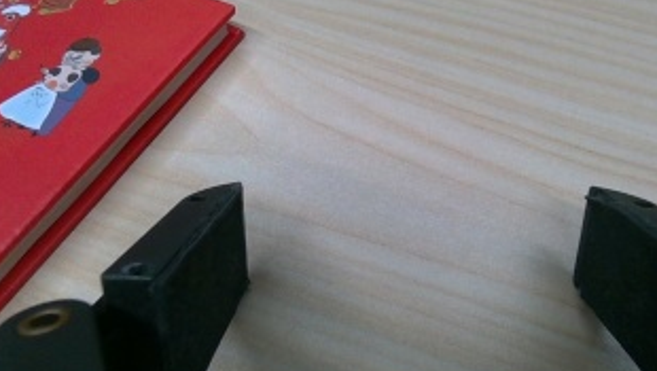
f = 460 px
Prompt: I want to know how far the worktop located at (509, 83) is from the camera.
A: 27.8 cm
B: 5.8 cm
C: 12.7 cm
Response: C

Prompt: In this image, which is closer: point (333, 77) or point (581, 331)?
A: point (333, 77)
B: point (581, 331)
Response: B

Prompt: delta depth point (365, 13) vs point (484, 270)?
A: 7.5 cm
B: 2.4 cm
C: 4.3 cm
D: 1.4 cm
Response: C

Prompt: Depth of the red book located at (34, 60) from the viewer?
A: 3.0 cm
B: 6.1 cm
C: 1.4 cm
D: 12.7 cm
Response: D

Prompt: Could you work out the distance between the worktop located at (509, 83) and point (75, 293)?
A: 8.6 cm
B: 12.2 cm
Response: B

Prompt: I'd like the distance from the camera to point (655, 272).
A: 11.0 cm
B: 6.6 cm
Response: B

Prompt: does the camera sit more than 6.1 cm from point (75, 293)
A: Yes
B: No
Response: A

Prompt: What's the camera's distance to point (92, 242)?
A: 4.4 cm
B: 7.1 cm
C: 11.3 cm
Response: C

